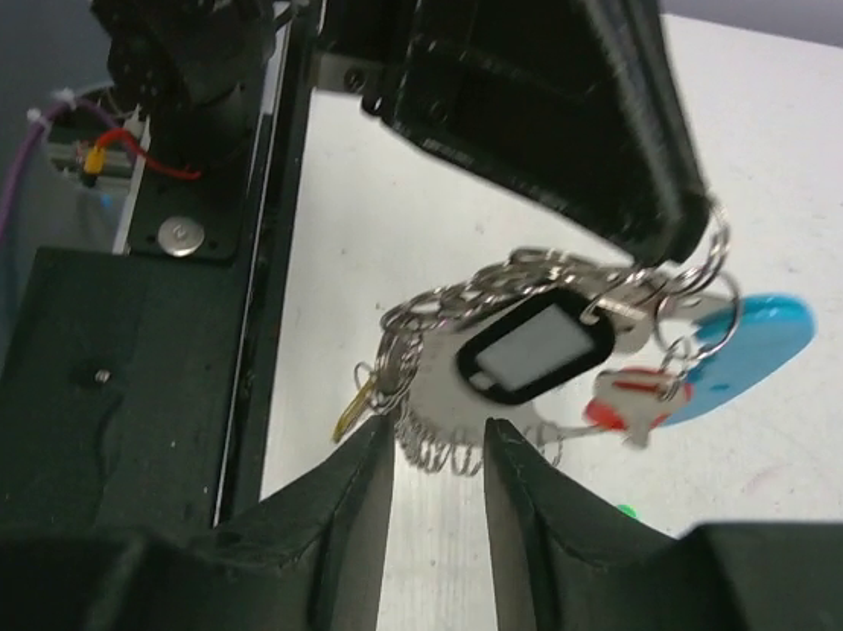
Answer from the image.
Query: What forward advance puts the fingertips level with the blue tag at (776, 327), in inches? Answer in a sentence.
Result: Along the tool axis, the blue tag at (776, 327) sits beyond the tool tip by 0.7 inches.
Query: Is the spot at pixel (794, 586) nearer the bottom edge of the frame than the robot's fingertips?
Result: Yes.
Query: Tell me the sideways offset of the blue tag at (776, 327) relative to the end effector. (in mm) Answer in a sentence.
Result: To line the gripper up with the blue tag at (776, 327), it needs to move 83 millimeters right.
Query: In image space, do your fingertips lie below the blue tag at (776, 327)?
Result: Yes.
